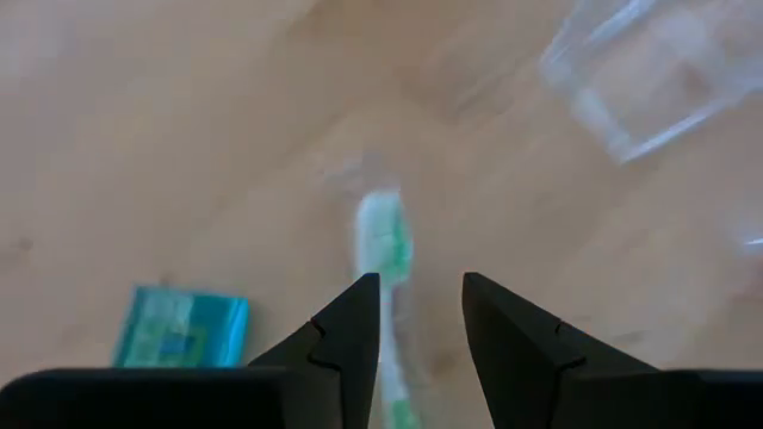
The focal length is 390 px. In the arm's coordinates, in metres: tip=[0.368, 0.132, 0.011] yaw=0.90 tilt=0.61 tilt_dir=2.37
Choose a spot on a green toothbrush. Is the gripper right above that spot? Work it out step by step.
Green toothbrush: at (384, 246)
Where the gripper would land: (413, 289)
Gap right in the image ≈ -0.010 m
Gap up in the image ≈ 0.014 m
Image right, in the arm's axes = (cos(yaw), sin(yaw)) = (cos(0.90), sin(0.90)) = (0.622, 0.783)
Image up, in the arm's axes = (-sin(yaw), cos(yaw)) = (-0.783, 0.622)
Move = gap right × image right + gap up × image up = -0.010 × (0.622, 0.783) + 0.014 × (-0.783, 0.622) = (-0.017, 0.001) m
Goal = tip + move = (0.368, 0.132) + (-0.017, 0.001) = (0.351, 0.133) m
Distance to move = √((-0.017)² + 0.001²) = 0.017 m
Lined up (within 0.02 m)? 0.017 < 0.02, so yes
